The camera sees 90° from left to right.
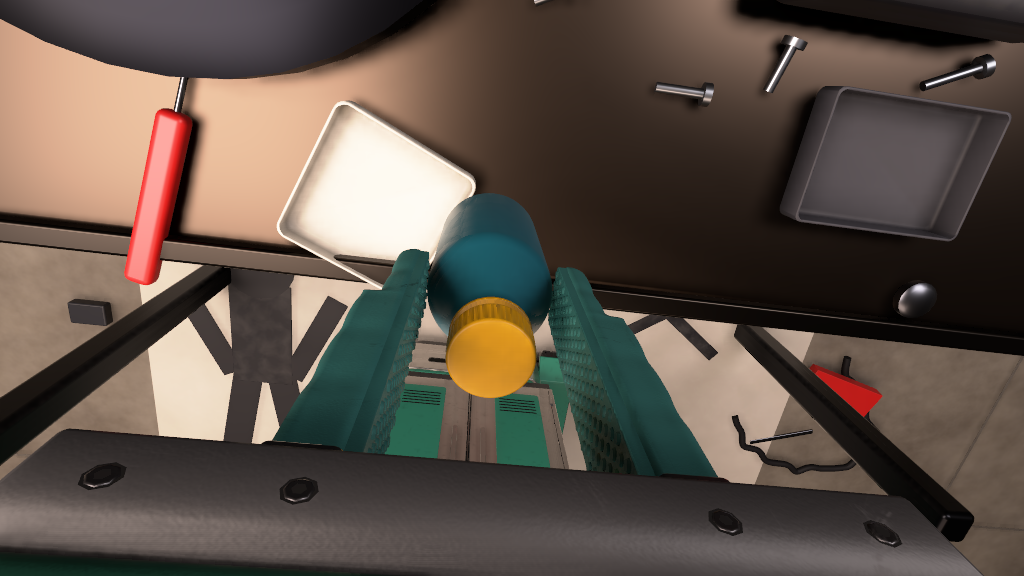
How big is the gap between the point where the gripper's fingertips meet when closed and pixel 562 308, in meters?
0.036

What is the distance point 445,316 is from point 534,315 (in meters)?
0.033

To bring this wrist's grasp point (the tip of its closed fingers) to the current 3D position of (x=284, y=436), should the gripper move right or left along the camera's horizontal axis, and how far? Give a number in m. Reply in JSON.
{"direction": "left", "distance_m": 0.032}

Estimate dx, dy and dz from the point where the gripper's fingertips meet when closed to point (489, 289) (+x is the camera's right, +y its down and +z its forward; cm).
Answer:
(0.1, 0.1, -3.0)

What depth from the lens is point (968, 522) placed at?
0.814 metres

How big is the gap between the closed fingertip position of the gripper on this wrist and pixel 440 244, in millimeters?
31

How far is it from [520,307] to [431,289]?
0.038 metres

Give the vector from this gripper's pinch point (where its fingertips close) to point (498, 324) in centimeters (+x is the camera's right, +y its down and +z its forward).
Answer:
(0.5, 1.1, -5.6)

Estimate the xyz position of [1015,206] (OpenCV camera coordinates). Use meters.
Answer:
(0.552, -0.089, 0.568)

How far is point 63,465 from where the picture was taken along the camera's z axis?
0.216ft

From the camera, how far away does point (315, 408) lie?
0.330 ft

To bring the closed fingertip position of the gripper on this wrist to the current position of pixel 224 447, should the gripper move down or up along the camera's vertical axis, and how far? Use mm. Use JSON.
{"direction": "down", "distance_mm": 23}

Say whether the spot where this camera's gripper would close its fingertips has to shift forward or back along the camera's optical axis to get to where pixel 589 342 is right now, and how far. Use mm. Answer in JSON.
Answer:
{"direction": "back", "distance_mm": 62}

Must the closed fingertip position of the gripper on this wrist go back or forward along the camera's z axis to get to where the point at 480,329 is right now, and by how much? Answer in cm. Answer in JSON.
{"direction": "back", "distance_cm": 5.5}

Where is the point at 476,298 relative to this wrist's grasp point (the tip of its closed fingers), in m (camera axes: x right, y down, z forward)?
(-0.003, 0.004, -0.032)

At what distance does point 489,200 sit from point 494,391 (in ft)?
0.379

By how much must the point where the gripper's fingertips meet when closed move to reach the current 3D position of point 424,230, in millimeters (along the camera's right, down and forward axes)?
(-83, -60, 335)

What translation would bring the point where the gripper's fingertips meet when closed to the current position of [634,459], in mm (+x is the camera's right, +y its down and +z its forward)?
(32, 34, -107)

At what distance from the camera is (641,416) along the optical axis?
113mm

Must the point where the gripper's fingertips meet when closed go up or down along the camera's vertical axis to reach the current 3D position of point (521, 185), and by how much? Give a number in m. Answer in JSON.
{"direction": "up", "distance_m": 0.105}
